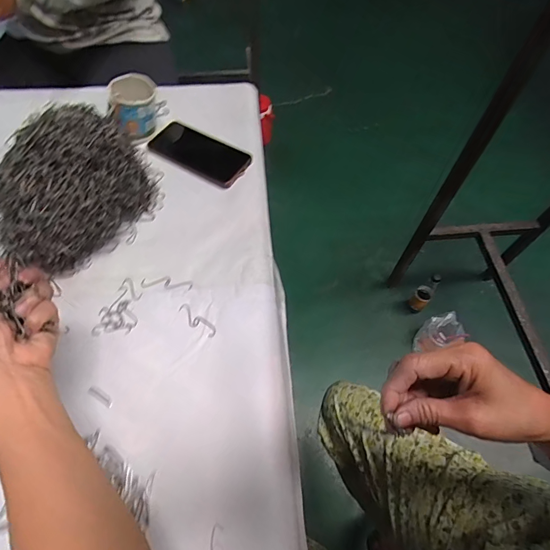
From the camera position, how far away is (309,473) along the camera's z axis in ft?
3.737

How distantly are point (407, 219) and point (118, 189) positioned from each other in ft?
4.558

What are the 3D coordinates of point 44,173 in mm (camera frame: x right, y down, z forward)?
(-276, -122, 448)

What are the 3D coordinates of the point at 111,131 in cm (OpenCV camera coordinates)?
(-20.7, -18.2, 47.4)

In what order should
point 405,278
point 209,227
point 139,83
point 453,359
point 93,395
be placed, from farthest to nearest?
point 405,278
point 139,83
point 209,227
point 93,395
point 453,359

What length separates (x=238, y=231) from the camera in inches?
21.60

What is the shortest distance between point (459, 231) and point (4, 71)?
4.071ft

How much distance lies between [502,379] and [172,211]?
46.9cm

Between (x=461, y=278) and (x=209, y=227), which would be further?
(x=461, y=278)

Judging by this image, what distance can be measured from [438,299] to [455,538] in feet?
3.827

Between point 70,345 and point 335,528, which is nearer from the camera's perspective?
point 70,345

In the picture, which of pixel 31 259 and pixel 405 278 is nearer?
pixel 31 259

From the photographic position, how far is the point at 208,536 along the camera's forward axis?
367mm

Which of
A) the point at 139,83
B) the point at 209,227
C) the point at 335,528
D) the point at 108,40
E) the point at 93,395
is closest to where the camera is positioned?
the point at 93,395

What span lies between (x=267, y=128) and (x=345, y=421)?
1.365m

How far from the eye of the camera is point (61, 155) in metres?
0.445

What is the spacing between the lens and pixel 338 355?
1326mm

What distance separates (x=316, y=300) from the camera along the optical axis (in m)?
1.373

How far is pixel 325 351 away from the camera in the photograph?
1.323 meters

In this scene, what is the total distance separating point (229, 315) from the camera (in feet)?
1.588

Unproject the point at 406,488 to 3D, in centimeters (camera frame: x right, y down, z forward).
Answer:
(18.7, 30.5, 53.4)

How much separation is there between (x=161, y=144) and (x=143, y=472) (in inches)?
18.95

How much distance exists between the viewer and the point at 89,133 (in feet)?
1.490
